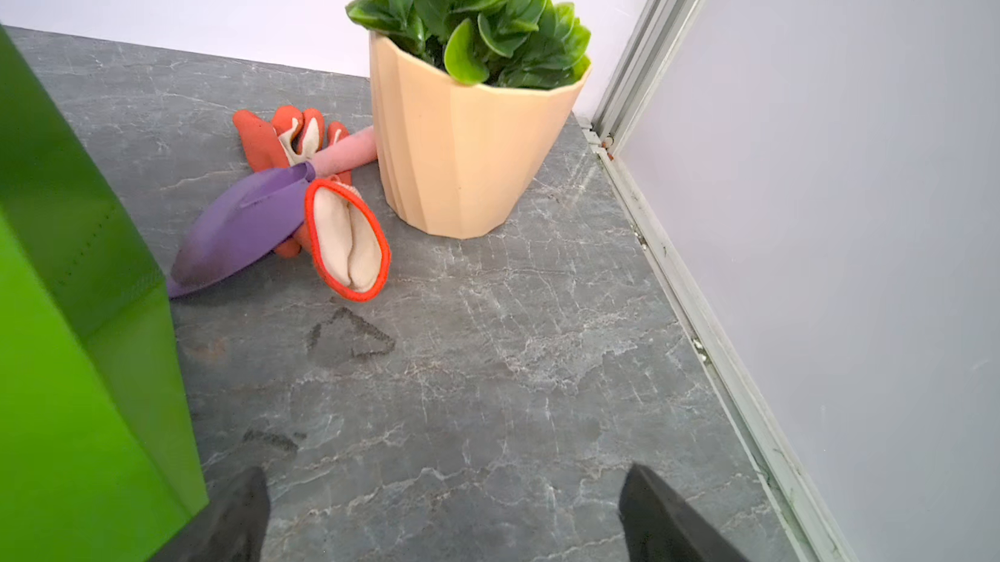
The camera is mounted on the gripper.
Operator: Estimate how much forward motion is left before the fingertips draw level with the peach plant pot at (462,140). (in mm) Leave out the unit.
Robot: 169
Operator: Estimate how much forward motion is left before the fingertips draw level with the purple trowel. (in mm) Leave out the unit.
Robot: 172
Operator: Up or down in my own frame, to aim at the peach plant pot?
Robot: up
